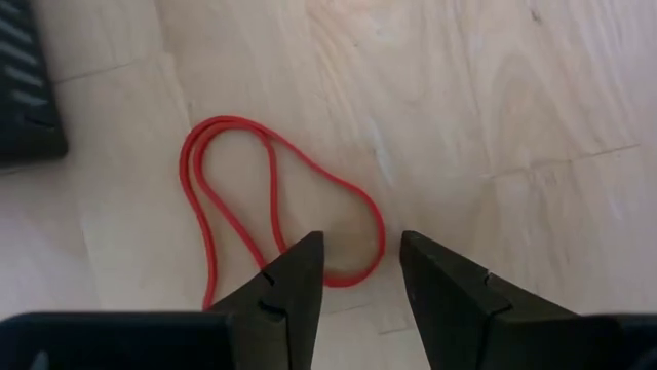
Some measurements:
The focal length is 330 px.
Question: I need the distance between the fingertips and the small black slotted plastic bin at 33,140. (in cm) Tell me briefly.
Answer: Approximately 10.4 centimeters.

